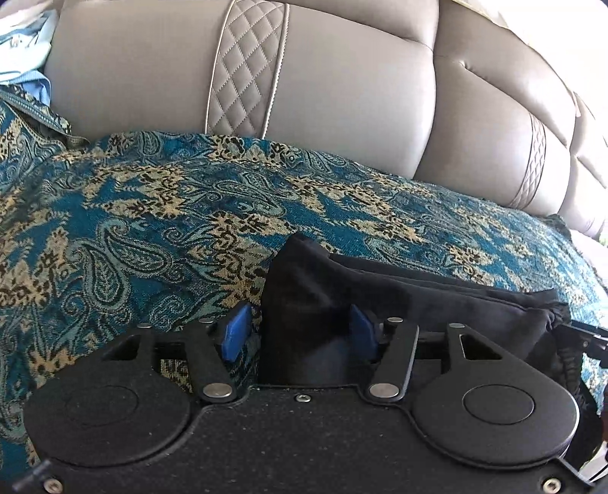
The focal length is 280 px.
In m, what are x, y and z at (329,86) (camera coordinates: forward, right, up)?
(0.369, 0.038, 0.221)

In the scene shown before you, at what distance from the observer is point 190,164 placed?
1.036ft

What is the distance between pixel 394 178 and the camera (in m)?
0.437

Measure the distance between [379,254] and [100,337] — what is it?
0.732 ft

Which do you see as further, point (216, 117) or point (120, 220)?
point (216, 117)

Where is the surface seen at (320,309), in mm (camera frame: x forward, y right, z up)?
(144, 9, -37)

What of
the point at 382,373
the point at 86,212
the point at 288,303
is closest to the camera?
the point at 382,373

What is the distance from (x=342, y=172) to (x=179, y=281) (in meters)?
0.282

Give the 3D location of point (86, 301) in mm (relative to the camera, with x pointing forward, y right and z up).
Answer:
(142, -142, -42)

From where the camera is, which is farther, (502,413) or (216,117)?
(216,117)

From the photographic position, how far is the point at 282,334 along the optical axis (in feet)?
0.449

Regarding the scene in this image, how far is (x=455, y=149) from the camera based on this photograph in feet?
1.567

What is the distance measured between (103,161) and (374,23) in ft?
1.543

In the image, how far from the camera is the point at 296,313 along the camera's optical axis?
0.142 metres

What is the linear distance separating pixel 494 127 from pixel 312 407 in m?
0.633

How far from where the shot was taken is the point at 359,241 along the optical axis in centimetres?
25.0

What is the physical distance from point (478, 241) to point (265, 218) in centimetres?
26.9

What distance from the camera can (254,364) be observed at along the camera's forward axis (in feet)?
0.440

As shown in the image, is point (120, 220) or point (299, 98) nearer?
point (120, 220)

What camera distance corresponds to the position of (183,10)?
27.7cm

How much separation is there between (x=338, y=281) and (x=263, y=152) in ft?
0.882

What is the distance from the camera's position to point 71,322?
128mm

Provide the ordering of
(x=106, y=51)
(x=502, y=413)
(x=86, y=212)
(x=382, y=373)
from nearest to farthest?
(x=502, y=413)
(x=382, y=373)
(x=86, y=212)
(x=106, y=51)
